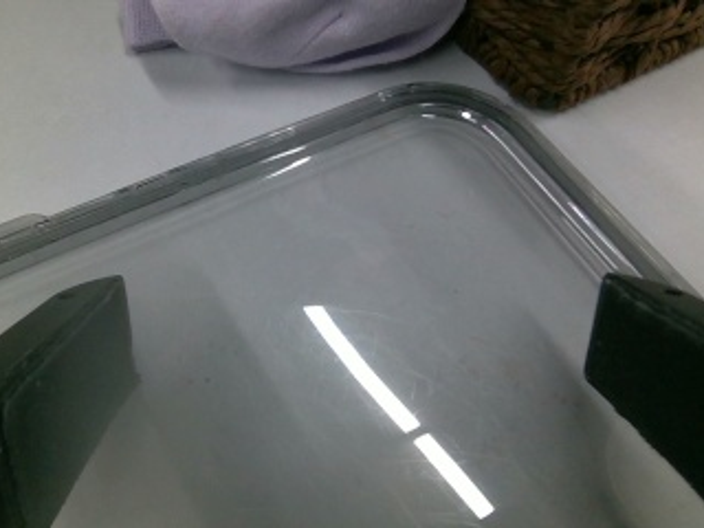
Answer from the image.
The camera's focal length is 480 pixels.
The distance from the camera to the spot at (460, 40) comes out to 151 mm.
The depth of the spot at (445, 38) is 154 mm.
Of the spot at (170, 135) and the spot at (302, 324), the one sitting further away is the spot at (170, 135).
